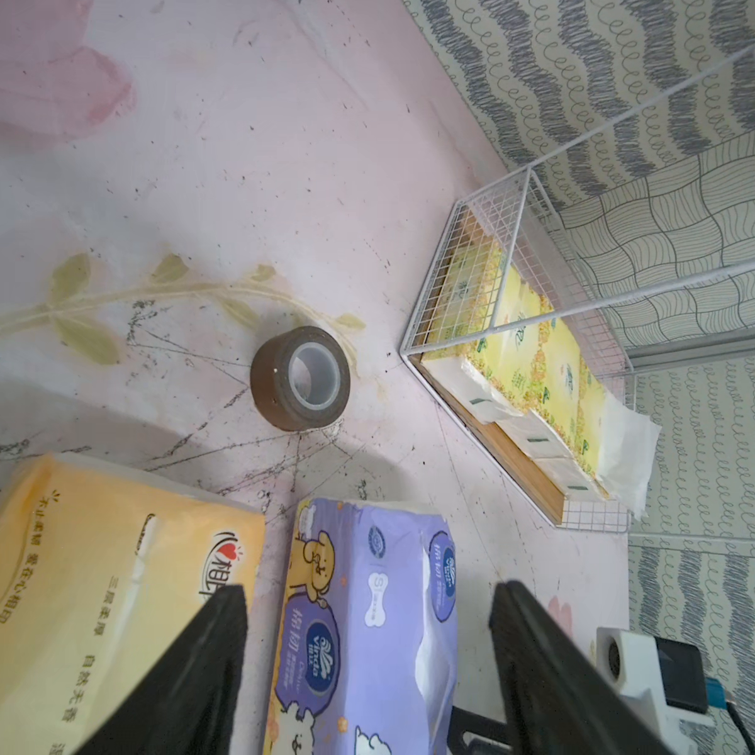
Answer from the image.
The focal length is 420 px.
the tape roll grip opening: 0.059 meters.
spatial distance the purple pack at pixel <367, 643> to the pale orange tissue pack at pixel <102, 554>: 0.119 meters.
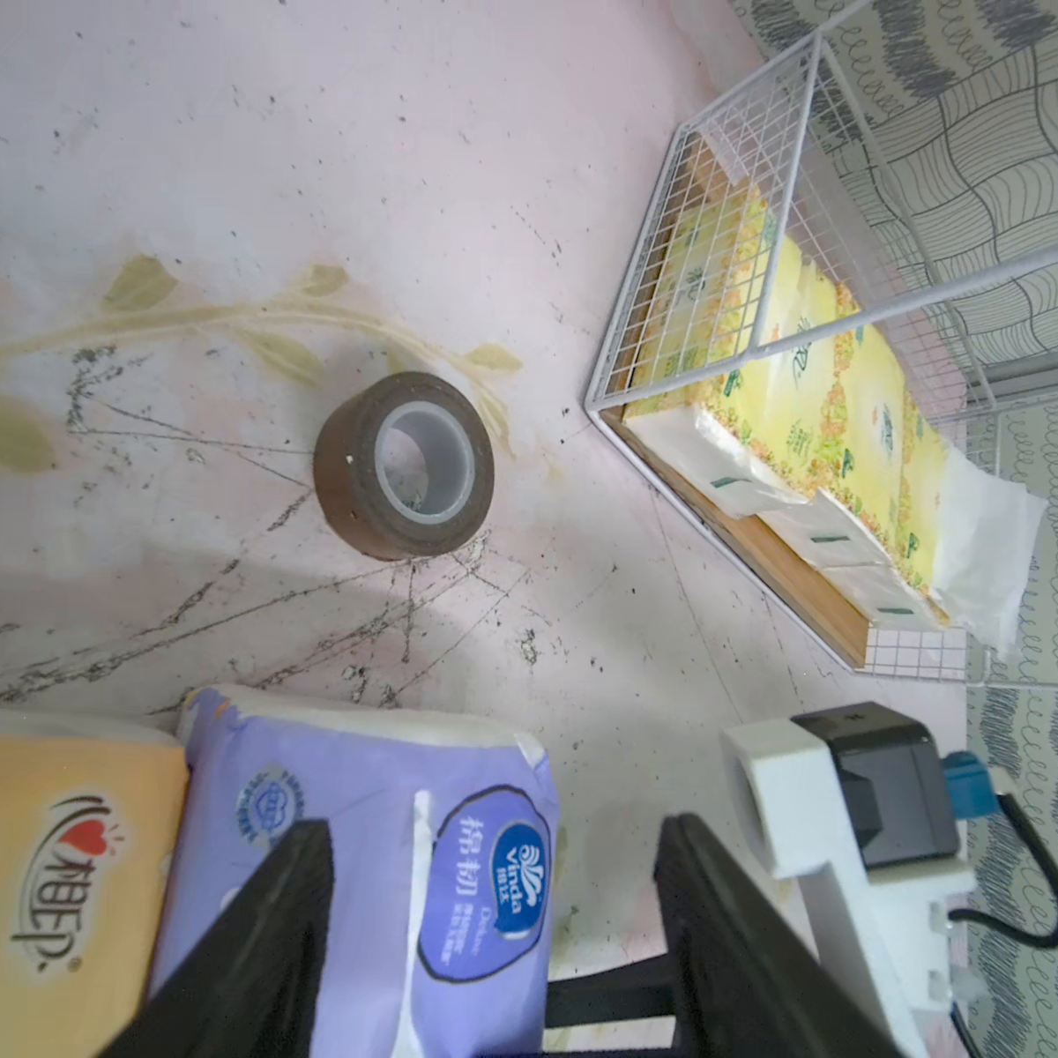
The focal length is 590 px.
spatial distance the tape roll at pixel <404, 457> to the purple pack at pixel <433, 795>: 0.099 meters.
